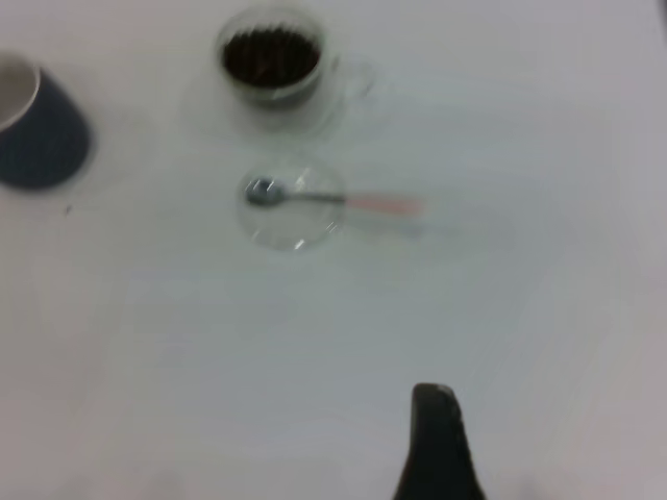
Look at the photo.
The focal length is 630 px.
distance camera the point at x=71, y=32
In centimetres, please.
Looks like 58.0cm.
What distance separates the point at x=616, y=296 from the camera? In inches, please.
Around 18.5in.
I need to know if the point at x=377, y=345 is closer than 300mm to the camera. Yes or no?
no
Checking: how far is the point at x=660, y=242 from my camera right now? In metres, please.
It's about 0.485m away.
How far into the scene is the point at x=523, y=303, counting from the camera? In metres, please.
0.471m, roughly.
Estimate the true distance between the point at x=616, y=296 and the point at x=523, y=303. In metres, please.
Roughly 0.067m.
